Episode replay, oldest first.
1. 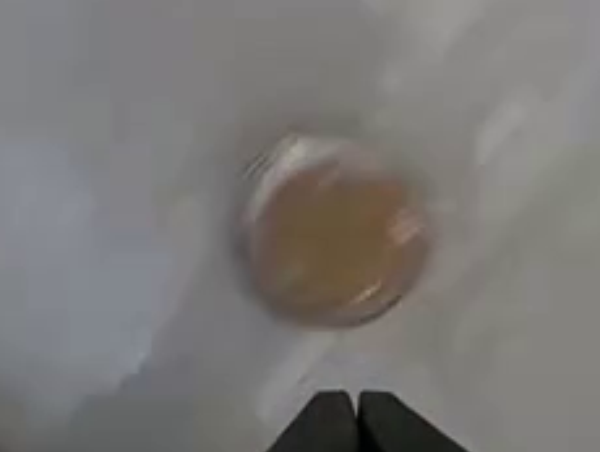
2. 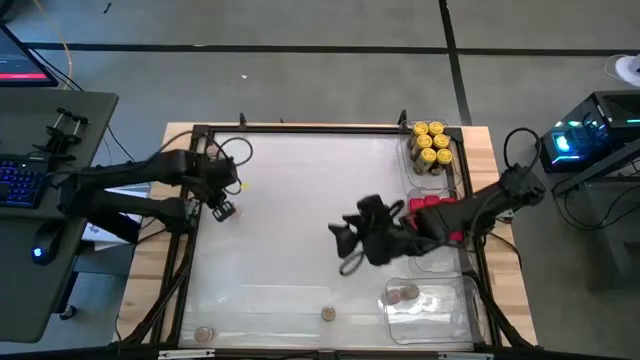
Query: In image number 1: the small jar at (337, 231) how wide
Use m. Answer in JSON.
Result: {"estimate_m": 0.05}
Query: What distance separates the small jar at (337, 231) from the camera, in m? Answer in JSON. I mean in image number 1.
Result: {"estimate_m": 0.22}
